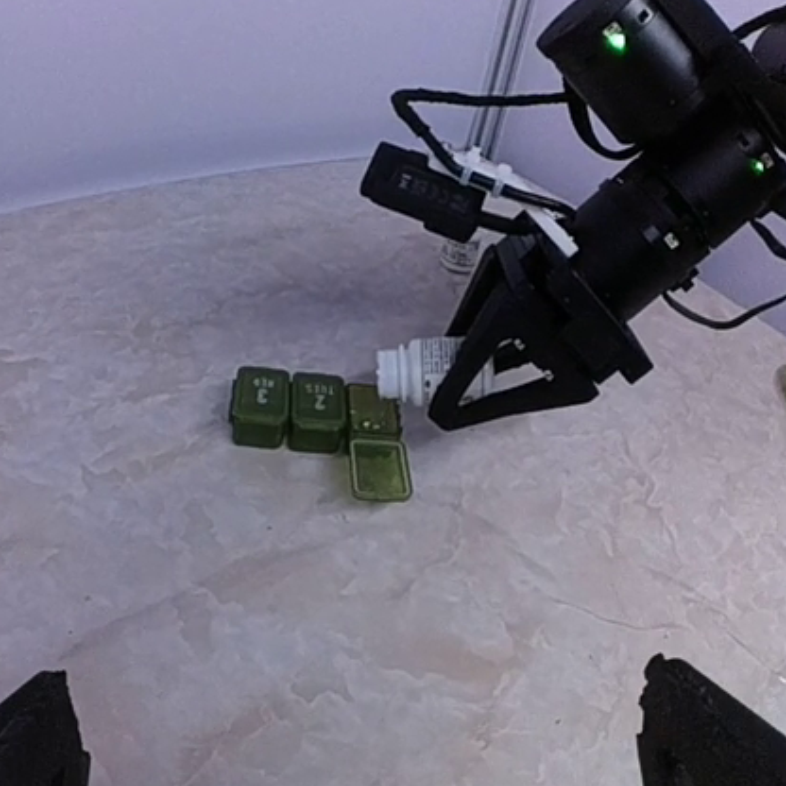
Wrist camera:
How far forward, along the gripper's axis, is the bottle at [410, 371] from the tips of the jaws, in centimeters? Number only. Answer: 23.4
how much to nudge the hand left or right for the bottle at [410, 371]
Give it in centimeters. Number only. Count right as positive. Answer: 2.9
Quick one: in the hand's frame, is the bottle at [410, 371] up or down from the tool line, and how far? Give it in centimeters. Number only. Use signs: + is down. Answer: 5.3
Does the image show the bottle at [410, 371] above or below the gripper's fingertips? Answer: above
